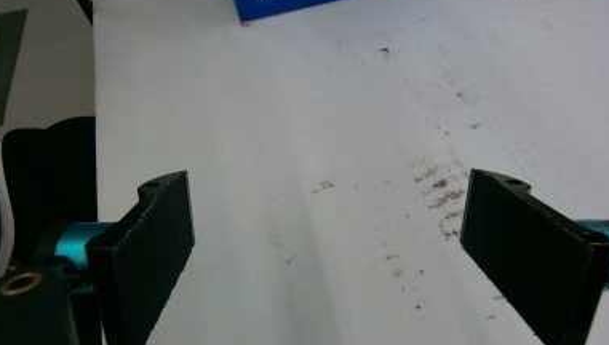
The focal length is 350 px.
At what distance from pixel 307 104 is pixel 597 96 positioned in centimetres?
23.0

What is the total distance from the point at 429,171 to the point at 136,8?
329mm

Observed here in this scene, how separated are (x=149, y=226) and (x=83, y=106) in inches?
53.33

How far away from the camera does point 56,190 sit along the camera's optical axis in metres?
0.362

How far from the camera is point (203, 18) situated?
33.9 centimetres

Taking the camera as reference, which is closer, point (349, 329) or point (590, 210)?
point (349, 329)

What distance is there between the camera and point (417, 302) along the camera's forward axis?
0.698 feet

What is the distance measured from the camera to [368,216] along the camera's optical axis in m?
0.239

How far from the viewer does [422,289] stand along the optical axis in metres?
0.216

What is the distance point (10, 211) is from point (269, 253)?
29.5 centimetres

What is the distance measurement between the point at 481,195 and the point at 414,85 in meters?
0.216

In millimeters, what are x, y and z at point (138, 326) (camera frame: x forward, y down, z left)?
(70, 32, 34)

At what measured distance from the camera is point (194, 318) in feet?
0.690

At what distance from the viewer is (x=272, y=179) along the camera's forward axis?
25.3cm

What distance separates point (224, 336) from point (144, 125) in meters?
0.176

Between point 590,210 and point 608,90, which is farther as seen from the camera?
point 608,90

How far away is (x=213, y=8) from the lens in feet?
1.134

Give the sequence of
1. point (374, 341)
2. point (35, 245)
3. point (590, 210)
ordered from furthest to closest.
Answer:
point (35, 245)
point (590, 210)
point (374, 341)

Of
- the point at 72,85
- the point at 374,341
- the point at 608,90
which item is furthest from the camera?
the point at 72,85

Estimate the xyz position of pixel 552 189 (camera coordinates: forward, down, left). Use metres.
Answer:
(0.246, 0.012, -0.171)

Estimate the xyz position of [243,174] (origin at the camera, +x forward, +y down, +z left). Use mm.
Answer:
(256, 2, 45)

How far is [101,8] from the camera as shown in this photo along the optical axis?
35.2cm
